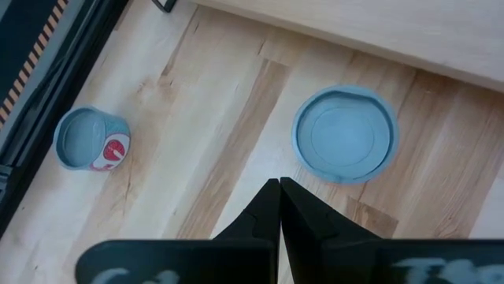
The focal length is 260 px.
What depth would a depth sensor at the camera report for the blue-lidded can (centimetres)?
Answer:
Roughly 16.9 cm.
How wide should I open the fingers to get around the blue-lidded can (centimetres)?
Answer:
Something like 6.5 cm.
